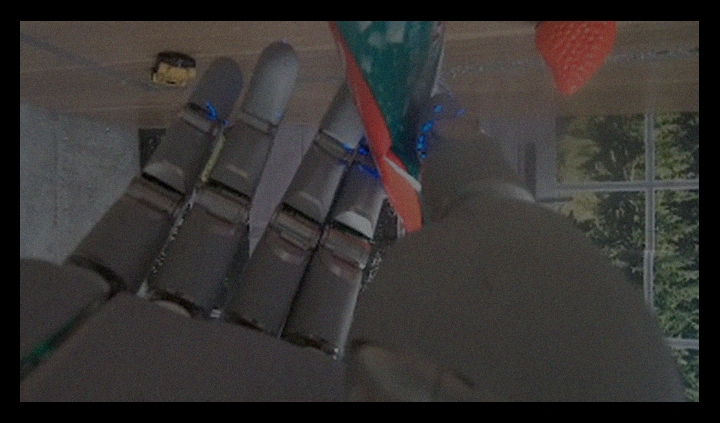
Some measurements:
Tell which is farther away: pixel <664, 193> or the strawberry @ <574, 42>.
Pixel <664, 193>

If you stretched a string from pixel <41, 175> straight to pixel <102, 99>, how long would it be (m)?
About 0.169 metres

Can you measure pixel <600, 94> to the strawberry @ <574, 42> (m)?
About 0.274 metres

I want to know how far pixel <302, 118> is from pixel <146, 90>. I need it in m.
About 0.233 metres

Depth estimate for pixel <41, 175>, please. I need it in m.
About 0.544 metres

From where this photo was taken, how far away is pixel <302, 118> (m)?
About 0.620 metres

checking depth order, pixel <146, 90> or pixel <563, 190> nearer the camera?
Pixel <146, 90>

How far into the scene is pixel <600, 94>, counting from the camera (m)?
About 0.494 metres

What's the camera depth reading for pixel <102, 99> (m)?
About 0.486 metres

